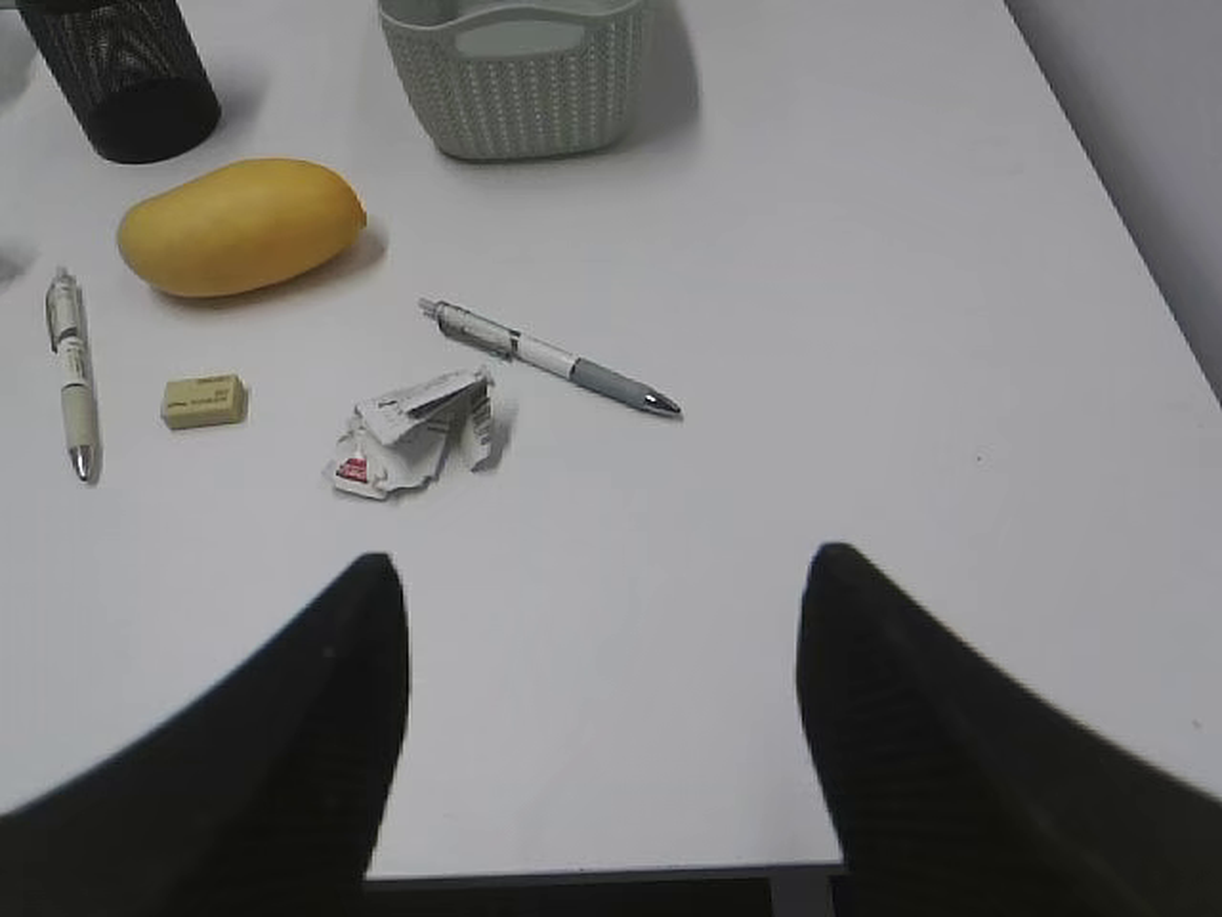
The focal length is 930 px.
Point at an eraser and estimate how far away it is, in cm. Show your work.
Position in the image: (214, 400)
Endpoints: (164, 406), (245, 396)
Size in pixels = √((245 - 164)² + (406 - 396)²) = 82 px
Real size ≈ 3.5 cm
Distance from the camera = focal length × real size / size in pixels = 930 × 3.5 / 82 = 39.7 cm
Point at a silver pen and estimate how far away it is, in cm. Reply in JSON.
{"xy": [464, 325], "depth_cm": 45.4}
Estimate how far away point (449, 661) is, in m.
0.357
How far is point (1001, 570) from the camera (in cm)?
37.0
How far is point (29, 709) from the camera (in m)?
0.353
